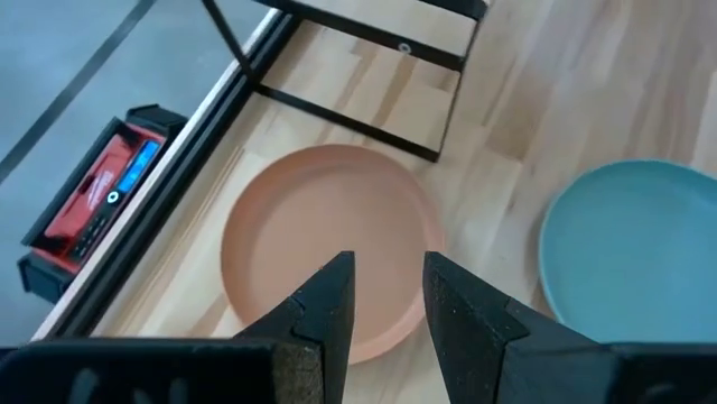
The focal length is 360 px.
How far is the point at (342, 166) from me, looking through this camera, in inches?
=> Around 13.4 inches.
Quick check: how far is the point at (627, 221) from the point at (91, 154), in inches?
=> Around 40.8 inches.
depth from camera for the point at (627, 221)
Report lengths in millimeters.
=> Around 306 millimeters.
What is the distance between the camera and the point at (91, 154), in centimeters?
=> Around 85.5 centimeters.
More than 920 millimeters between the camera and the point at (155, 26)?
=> Yep.
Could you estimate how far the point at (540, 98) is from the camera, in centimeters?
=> Around 35.7 centimeters.
